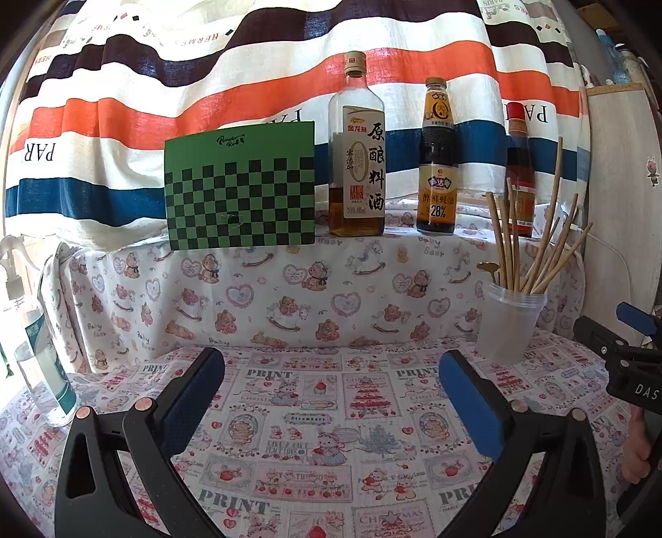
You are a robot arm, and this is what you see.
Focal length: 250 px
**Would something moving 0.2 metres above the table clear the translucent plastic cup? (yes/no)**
yes

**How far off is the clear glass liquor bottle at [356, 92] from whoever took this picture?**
I'd estimate 0.253 metres.

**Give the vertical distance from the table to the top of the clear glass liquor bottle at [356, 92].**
It reaches 0.383 metres.

